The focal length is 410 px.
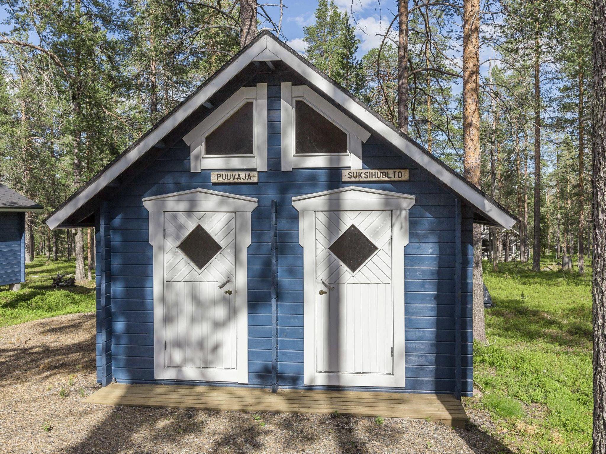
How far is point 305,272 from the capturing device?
237 inches

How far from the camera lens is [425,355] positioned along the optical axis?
581 centimetres

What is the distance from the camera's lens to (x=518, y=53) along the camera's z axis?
32.7 feet

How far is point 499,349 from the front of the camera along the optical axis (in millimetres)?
8461

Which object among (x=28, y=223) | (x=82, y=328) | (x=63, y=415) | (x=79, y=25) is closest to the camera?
(x=63, y=415)

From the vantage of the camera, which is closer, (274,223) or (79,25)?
(274,223)

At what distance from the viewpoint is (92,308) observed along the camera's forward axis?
1352 centimetres

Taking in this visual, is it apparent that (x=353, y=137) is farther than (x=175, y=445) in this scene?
Yes

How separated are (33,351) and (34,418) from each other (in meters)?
4.02

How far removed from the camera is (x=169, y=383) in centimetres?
631

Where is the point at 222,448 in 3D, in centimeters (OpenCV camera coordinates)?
(-89, 247, 457)

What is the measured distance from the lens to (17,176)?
33.9 meters

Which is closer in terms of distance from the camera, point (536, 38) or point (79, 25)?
point (536, 38)

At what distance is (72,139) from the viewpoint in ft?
52.4

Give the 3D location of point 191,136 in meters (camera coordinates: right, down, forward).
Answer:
(-1.69, -1.37, 6.19)

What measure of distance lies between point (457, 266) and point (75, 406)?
18.6 ft

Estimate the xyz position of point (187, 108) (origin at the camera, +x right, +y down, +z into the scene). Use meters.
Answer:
(-1.60, -1.64, 5.66)

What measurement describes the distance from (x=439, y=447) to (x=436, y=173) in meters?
3.26

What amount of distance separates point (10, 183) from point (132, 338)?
37.3 metres

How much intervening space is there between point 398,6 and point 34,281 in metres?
19.6

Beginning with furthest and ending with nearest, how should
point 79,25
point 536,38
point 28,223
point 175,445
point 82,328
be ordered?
point 28,223, point 79,25, point 82,328, point 536,38, point 175,445

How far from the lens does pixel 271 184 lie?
611cm

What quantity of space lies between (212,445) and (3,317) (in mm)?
10603
